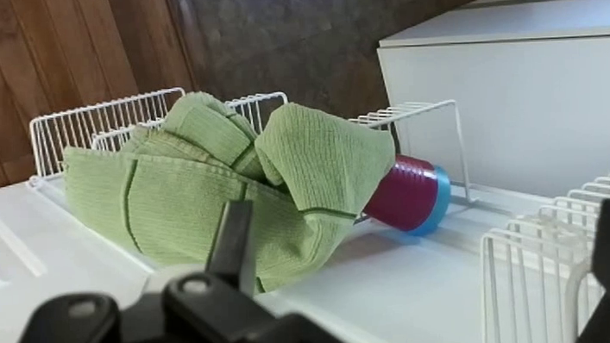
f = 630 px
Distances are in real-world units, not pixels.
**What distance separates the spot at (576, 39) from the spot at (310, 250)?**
83.0 centimetres

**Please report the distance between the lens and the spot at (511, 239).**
29.7 centimetres

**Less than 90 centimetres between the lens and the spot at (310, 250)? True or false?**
true

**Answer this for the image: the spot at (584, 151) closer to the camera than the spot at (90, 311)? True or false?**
false

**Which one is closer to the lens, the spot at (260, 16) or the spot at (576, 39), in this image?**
the spot at (576, 39)

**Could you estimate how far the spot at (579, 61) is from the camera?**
108.0 centimetres

